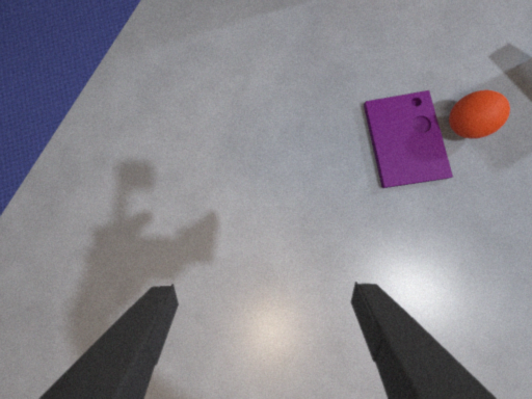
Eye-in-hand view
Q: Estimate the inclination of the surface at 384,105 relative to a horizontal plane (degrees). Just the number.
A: 0
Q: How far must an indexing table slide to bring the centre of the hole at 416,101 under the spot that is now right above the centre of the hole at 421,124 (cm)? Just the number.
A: 3
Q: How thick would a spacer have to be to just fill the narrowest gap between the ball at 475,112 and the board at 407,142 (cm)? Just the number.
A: 1
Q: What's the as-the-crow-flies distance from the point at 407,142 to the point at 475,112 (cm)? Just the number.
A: 7
